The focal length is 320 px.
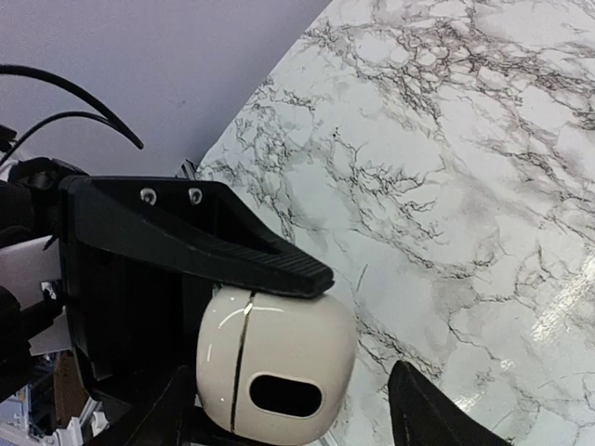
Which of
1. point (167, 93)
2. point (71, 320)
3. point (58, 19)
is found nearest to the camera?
point (71, 320)

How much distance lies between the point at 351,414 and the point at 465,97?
0.335 metres

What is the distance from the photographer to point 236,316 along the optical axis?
0.076m

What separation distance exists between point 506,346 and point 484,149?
0.175 meters

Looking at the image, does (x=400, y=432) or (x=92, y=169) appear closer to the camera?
(x=400, y=432)

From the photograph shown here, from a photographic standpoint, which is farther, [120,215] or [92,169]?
[92,169]

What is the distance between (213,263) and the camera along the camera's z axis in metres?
0.080

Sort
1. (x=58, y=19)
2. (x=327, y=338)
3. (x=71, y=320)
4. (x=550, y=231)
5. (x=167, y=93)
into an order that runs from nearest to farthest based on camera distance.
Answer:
(x=327, y=338) → (x=71, y=320) → (x=550, y=231) → (x=58, y=19) → (x=167, y=93)

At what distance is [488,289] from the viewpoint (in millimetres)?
220

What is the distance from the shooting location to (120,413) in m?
0.101

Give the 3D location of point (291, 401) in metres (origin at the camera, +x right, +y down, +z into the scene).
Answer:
(0.000, 0.047, 0.074)

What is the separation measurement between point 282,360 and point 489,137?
0.286 metres

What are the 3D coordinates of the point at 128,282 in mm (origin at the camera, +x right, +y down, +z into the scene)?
(-63, 24, 113)

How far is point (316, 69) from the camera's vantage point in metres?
0.463

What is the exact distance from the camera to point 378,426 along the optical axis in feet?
0.777

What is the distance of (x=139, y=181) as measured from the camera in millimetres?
98

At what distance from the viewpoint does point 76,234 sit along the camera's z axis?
0.302 ft

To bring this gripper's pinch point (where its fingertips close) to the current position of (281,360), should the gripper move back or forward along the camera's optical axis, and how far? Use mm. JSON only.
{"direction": "back", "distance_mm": 20}

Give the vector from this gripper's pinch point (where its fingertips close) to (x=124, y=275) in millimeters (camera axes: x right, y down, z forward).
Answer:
(-64, -31, 16)

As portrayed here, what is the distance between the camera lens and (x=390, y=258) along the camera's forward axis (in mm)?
289

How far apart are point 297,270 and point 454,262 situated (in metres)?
0.220

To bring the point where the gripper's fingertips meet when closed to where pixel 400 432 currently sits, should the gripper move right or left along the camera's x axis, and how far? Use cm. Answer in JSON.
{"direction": "right", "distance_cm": 3.3}

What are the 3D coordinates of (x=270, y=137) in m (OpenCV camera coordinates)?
(-0.030, -0.129, 0.482)

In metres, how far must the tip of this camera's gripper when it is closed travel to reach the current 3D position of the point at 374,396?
0.204

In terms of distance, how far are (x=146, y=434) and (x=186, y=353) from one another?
84 mm

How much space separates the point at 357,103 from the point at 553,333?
33.3 centimetres

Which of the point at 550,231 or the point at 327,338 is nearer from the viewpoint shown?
the point at 327,338
